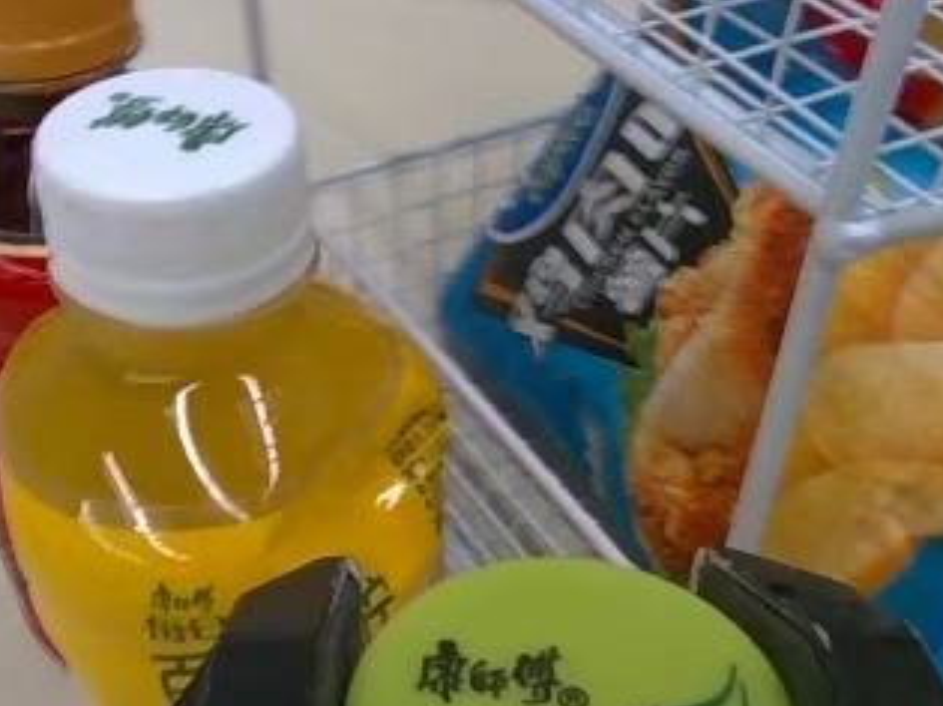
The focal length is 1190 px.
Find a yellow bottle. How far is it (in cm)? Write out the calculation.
Pixel: (208, 429)
Opposite edges: (0, 471), (351, 296)
Span in pixels = √((351 - 0)² + (471 - 296)²) = 392 px
Physical span ≈ 4.9 cm
Distance = focal length · physical span / span in pixels = 1190 · 4.9 / 392 = 14.9 cm
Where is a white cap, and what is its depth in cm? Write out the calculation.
Pixel: (169, 175)
Opposite edges: (40, 215), (307, 180)
Span in pixels = √((307 - 40)² + (215 - 180)²) = 269 px
Physical span ≈ 2.9 cm
Distance = focal length · physical span / span in pixels = 1190 · 2.9 / 269 = 12.8 cm
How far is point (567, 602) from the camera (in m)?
0.08
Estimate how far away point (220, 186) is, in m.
0.12
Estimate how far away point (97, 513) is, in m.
0.14
